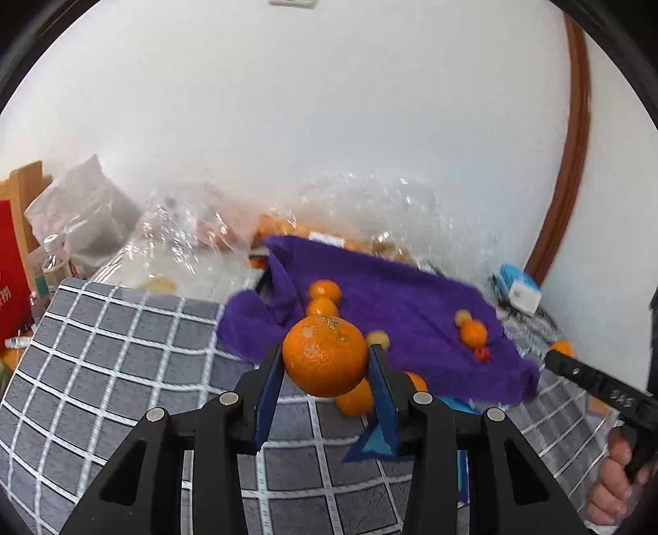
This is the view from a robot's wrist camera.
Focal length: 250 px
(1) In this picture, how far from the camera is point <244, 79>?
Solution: 32.8cm.
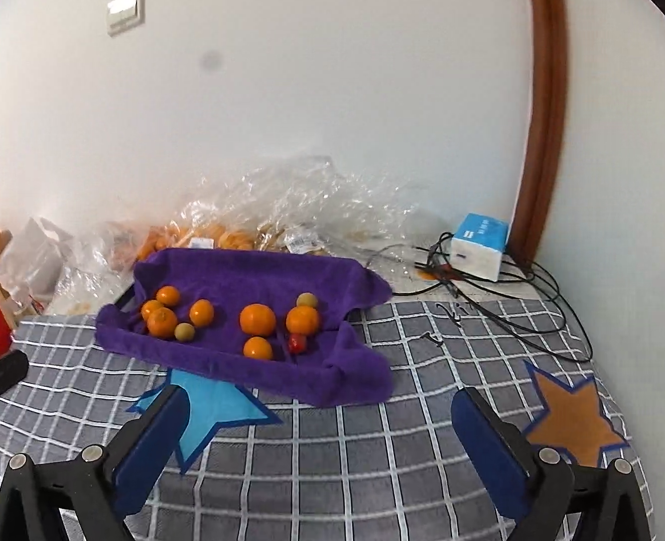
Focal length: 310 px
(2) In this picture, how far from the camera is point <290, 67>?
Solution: 44.7cm.
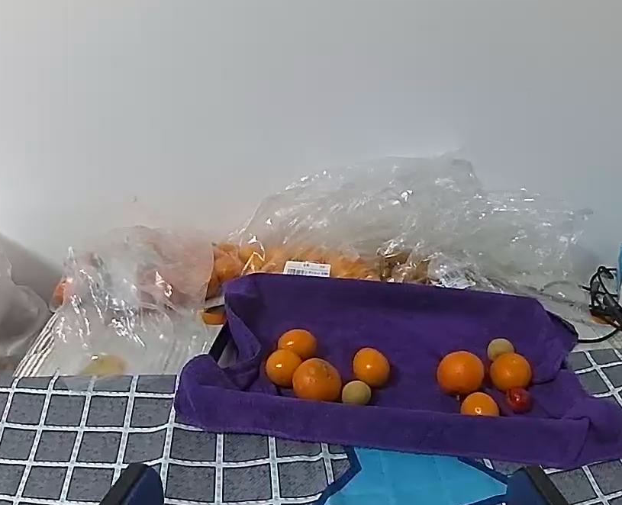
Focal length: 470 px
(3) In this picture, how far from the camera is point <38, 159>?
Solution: 59.8cm.
